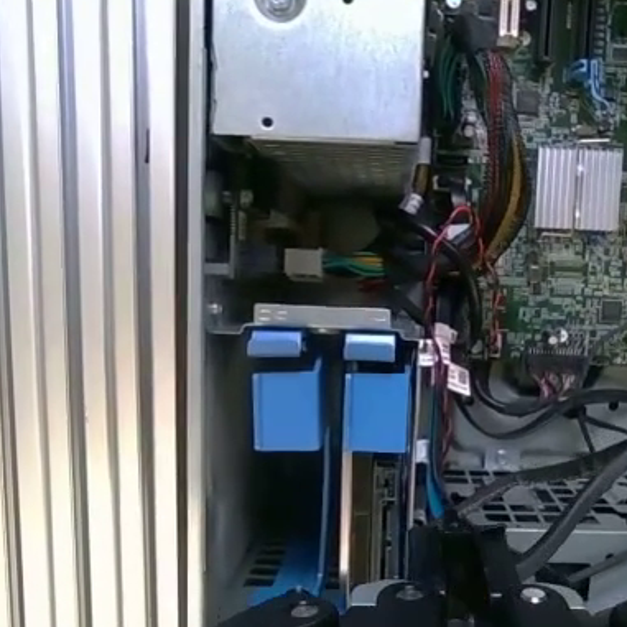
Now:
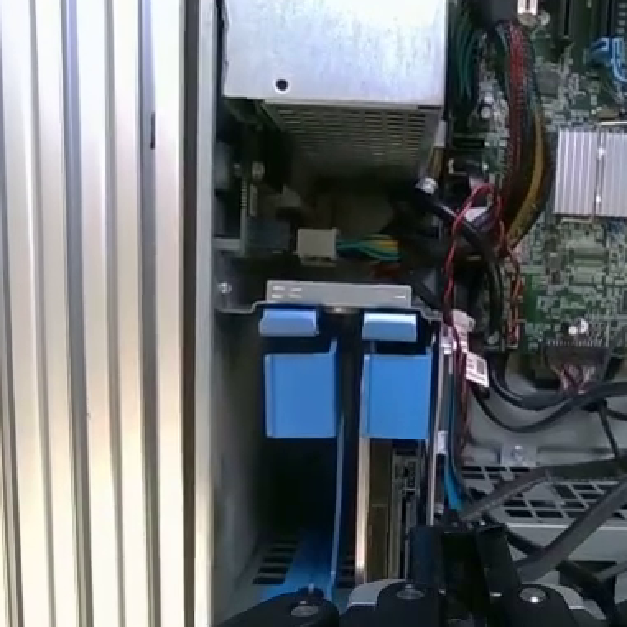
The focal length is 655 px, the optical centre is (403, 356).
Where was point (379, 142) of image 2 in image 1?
[362, 168]
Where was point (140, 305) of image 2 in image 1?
[136, 314]
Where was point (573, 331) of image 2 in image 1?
[553, 340]
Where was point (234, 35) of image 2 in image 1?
[222, 75]
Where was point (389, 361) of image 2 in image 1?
[369, 379]
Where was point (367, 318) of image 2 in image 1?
[349, 339]
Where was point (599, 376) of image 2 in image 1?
[579, 383]
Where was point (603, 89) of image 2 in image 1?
[582, 107]
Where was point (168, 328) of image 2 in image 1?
[163, 337]
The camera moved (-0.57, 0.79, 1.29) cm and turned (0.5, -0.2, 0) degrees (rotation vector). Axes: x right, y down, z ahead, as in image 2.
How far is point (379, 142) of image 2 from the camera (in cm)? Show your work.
In image 1: (362, 168)
Lens distortion: small
Corrected for the turn = (362, 168) rotated by (-0.5, 0.2, 0) degrees = (364, 174)
Parallax in y = 174 − 142 = 32 px
Pixels from centre = 174 − 356 = -182 px
Depth = (focal length × move down − pixels from centre × move ahead) / parallax = (655 × 0.79 − (-182) × 1.29) / 32 = (517.45 − (-234.78)) / 32 = 752.23 / 32 = 23.5 cm
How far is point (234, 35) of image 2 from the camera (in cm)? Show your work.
In image 1: (222, 75)
Lens distortion: small
Corrected for the turn = (222, 75) rotated by (-0.5, 0.2, 0) degrees = (225, 82)
Parallax in y = 82 − 35 = 47 px
Pixels from centre = 82 − 356 = -274 px
Depth = (focal length × move down − pixels from centre × move ahead) / parallax = (655 × 0.79 − (-274) × 1.29) / 47 = (517.45 − (-353.46)) / 47 = 870.91 / 47 = 18.5 cm
